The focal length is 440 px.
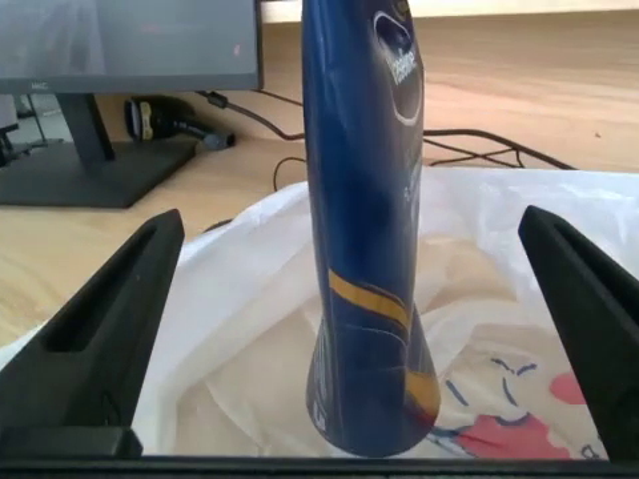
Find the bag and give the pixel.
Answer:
(605, 240)

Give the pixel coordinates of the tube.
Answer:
(365,226)

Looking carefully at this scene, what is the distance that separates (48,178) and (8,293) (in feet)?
0.727

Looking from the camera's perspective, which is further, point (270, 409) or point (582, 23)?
point (582, 23)

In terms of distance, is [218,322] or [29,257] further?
[29,257]

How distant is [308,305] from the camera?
0.222m

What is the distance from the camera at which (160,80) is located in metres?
0.426

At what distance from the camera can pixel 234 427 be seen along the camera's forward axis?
0.200 metres

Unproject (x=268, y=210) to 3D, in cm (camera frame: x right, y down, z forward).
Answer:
(-2.2, -1.2, 19.0)

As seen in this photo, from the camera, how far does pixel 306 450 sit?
0.194m

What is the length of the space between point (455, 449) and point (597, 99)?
353 mm

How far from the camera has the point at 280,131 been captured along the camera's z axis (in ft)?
1.887

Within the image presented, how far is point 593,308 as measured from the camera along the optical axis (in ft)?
0.289

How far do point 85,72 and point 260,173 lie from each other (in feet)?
0.666

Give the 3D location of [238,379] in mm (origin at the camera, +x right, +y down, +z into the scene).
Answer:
(-38, 67, 206)

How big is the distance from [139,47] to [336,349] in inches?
16.11

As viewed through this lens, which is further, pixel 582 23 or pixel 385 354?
pixel 582 23

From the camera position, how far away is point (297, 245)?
7.70 inches

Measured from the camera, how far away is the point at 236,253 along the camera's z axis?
0.185 metres
